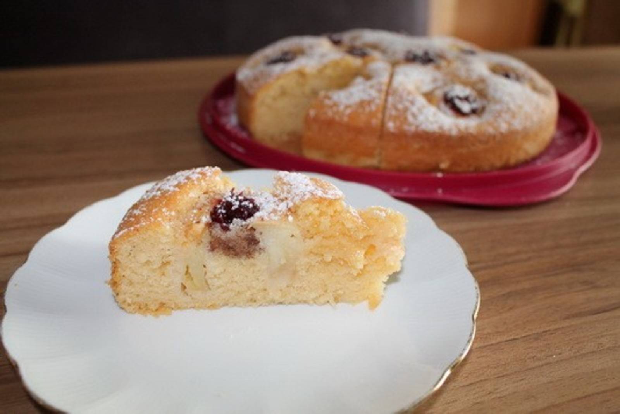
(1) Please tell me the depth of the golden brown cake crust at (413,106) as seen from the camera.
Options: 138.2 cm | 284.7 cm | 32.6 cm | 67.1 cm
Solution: 67.1 cm
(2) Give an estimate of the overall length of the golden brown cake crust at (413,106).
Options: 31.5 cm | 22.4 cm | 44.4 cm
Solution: 22.4 cm
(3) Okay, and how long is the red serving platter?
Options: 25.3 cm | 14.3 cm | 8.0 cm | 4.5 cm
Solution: 25.3 cm
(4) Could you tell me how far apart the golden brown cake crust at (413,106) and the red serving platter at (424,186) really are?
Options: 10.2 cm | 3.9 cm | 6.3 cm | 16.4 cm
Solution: 6.3 cm
